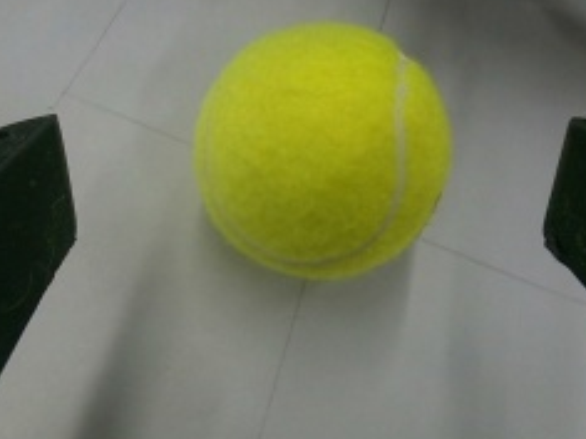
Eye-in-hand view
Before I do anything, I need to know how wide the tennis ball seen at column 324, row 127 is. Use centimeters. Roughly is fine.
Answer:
About 6 centimeters, judging by the image.
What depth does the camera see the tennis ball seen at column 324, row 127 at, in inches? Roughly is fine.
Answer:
Maybe 5 inches.
